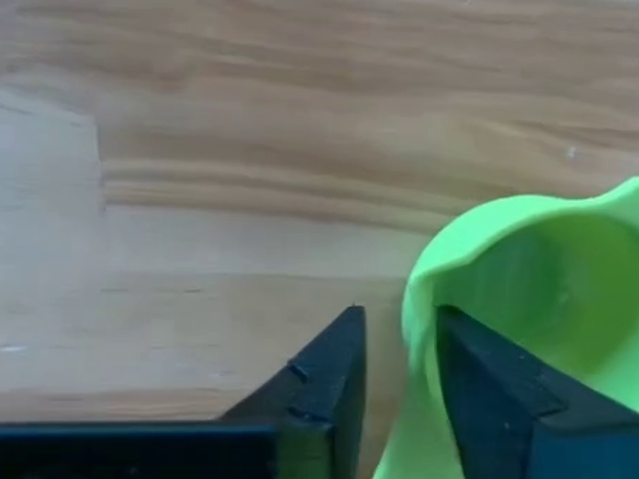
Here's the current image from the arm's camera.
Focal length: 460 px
Query: Does the spot at pixel (477, 390) lie farther from the camera than the green measuring cup located at (567, 301)? Answer yes or no.
Result: no
Query: Check whether the distance from the camera to the spot at pixel (265, 170) is below 60 mm. Answer yes or no.
Result: no
Query: closest to cam between the spot at pixel (2, 194) and the spot at pixel (495, 387)?
Result: the spot at pixel (495, 387)
Query: Report the depth value at the spot at pixel (153, 394). No need to be exact.
Result: 133 mm
Query: which one closer to camera, the spot at pixel (569, 187) or the spot at pixel (314, 355)?
Result: the spot at pixel (314, 355)
Query: What is the direct line distance between the spot at pixel (477, 390) and the green measuring cup located at (567, 301)? No need to be exact.
Result: 62 mm
